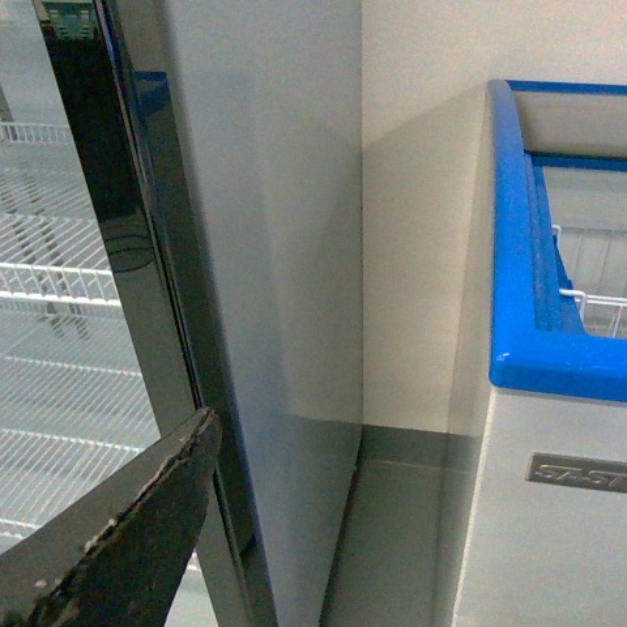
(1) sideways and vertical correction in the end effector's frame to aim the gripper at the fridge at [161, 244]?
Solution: Left: 0.124 m, then down: 0.033 m.
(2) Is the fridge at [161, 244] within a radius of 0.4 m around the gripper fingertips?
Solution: Yes.
